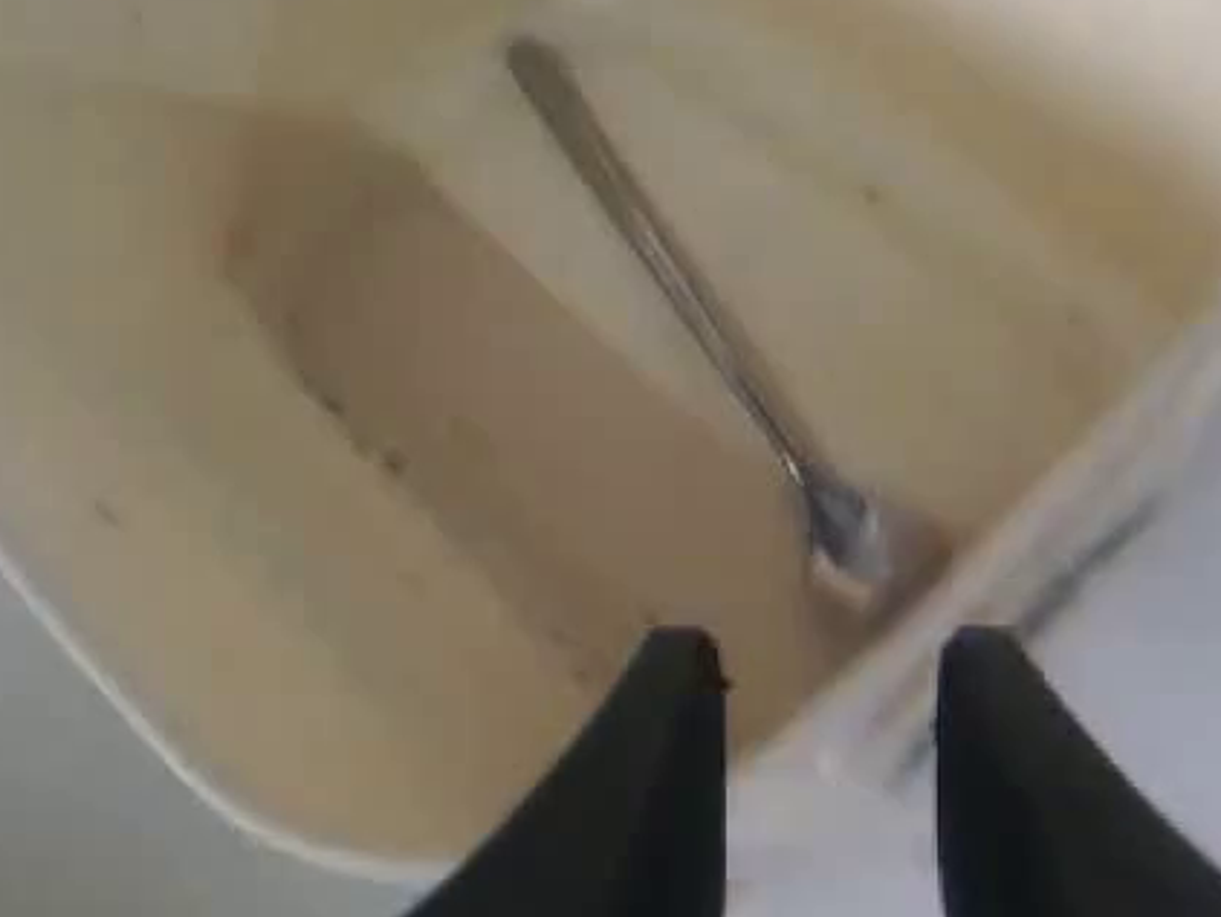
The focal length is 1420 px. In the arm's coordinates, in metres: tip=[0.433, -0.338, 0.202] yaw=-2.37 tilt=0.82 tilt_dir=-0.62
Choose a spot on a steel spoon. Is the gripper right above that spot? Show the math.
Steel spoon: at (698, 316)
Where the gripper would land: (987, 905)
Error right in the image ≈ -0.063 m
Error up in the image ≈ 0.135 m
Image right, in the arm's axes = (cos(yaw), sin(yaw)) = (cos(-2.37), sin(-2.37)) = (-0.717, -0.697)
Image up, in the arm's axes = (-sin(yaw), cos(yaw)) = (0.697, -0.717)
Move = error right * image right + error up * image up = -0.063 * (-0.717, -0.697) + 0.135 * (0.697, -0.717) = (0.139, -0.053) m
Target = tip + move = (0.433, -0.338) + (0.139, -0.053) = (0.572, -0.391) m
Distance to move = sqrt(0.139^2 + (-0.053)^2) = 0.149 m
Lined up (within 0.02 m)? 0.149 >= 0.02, so no
